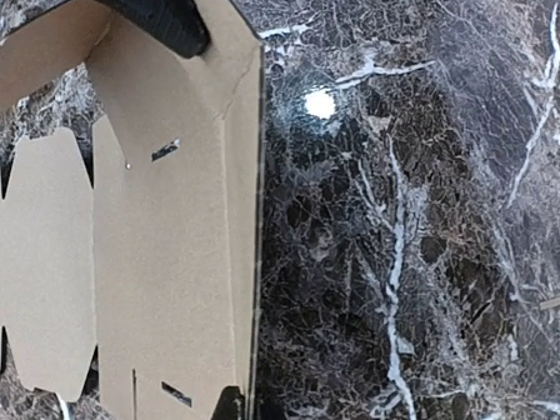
(1) Any idea how far the point at (x=455, y=186) is from the point at (x=535, y=228)?
(A) 59 millimeters (B) 245 millimeters (C) 120 millimeters (D) 29 millimeters
Solution: (A)
(2) Any idea how far the point at (x=205, y=40) is from the point at (x=265, y=250)?
(A) 93 millimeters (B) 172 millimeters (C) 51 millimeters
Solution: (B)
(3) Any idea how far the point at (x=204, y=183) is from the point at (x=364, y=236)?
(A) 134 millimeters (B) 62 millimeters
Solution: (A)
(4) When you look at this photo, can you tell me which of the two, the point at (x=265, y=250) or the point at (x=204, y=183), is positioned farther away from the camera that took it?
(A) the point at (x=204, y=183) (B) the point at (x=265, y=250)
Solution: (B)
(5) What's the range from the camera to the point at (x=205, y=40)?
(A) 66 millimeters (B) 105 millimeters
Solution: (B)
(6) Check if the point at (x=455, y=186) is closer to camera than the point at (x=219, y=219).
(A) No (B) Yes
Solution: (A)
(7) How far off is the point at (x=535, y=228) from whoever took this picture?
(A) 27 millimeters (B) 115 millimeters (C) 56 millimeters (D) 235 millimeters
Solution: (D)
(8) Check whether the distance from the camera to the point at (x=364, y=236) exceeds 480 millimeters.
(A) Yes (B) No
Solution: (B)
